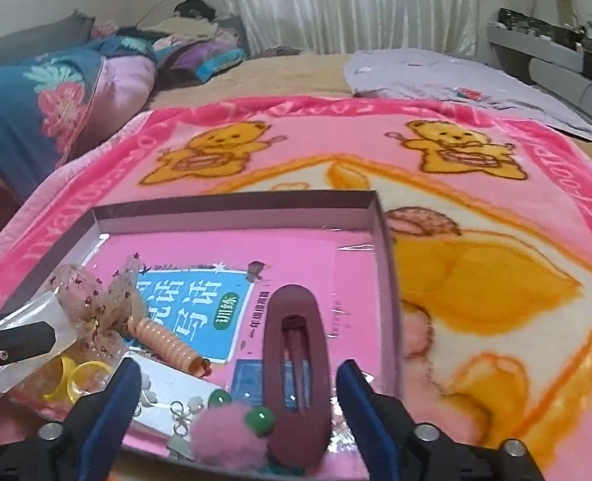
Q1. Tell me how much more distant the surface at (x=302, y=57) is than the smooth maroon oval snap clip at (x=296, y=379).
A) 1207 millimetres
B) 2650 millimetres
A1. A) 1207 millimetres

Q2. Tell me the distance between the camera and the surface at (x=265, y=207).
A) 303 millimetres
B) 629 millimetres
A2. A) 303 millimetres

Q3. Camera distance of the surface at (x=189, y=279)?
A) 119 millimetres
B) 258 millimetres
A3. B) 258 millimetres

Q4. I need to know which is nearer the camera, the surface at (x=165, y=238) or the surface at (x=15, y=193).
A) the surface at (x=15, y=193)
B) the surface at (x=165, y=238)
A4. B) the surface at (x=165, y=238)

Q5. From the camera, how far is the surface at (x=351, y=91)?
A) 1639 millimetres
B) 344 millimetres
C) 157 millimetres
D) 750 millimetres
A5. D) 750 millimetres

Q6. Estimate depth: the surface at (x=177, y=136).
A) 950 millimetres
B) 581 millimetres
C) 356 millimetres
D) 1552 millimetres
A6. B) 581 millimetres

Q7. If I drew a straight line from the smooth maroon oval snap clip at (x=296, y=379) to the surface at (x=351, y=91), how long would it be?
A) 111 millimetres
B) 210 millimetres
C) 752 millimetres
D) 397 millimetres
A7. C) 752 millimetres

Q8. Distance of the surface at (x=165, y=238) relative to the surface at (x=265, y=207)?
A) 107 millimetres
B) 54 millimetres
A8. A) 107 millimetres

